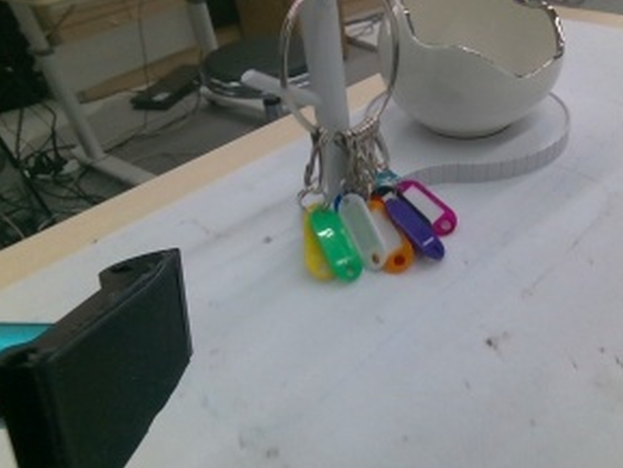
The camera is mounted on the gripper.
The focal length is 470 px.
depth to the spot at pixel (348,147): 11.0 in
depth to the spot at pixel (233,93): 44.5 in
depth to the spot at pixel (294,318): 10.1 in
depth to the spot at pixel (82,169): 71.4 in
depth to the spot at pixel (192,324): 10.4 in
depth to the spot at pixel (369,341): 9.3 in
